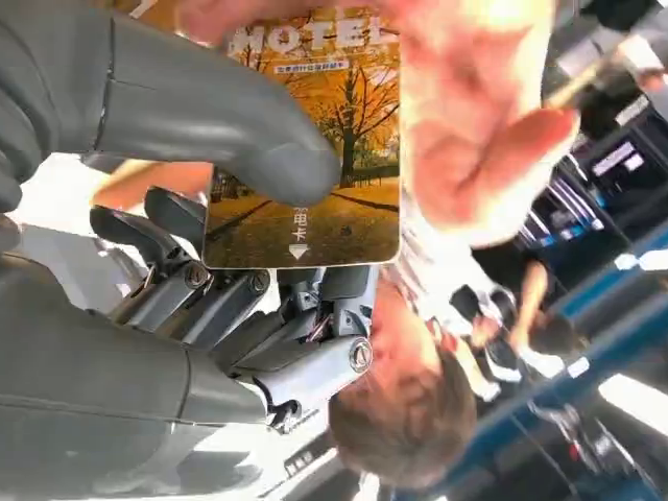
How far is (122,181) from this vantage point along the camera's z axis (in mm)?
586

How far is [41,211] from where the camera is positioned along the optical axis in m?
0.54

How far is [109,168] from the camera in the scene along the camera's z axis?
1.751 ft

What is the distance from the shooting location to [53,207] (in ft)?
1.79

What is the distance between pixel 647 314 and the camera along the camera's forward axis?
3.43 metres

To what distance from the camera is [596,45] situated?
226.4cm
